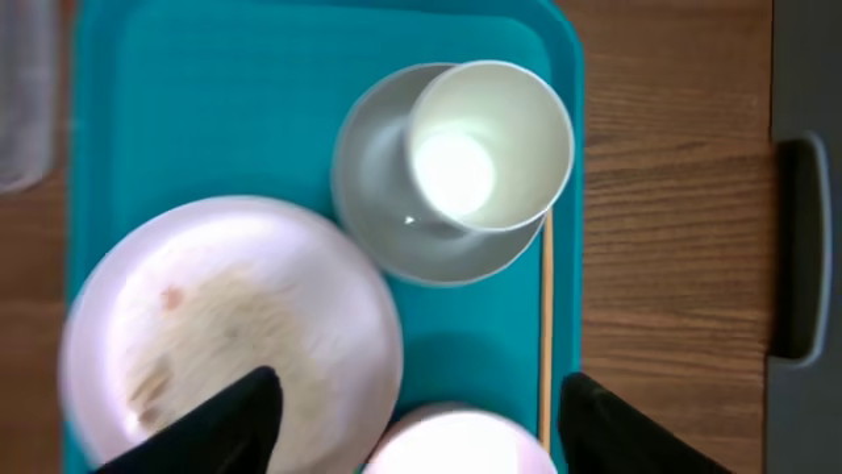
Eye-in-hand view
I'm trying to figure out which is closer to the gripper's fingertips, the chopstick at (545, 328) or the grey bowl at (382, 216). Which is it? -> the grey bowl
Which way, left or right, should the teal tray at (263, 119) be dragged across the image to reach the chopstick at (545, 328)? -> right
Which way should the gripper move sideways to line up with the smeared plate at (232, 328), left or right? -> left
In the image, is the teal tray at (263, 119) down or up with respect to the grey bowl at (382, 216)? -> up
From the teal tray at (263, 119), which vertical direction in the image leads to the smeared plate at (232, 328)? Say up or down. -> down
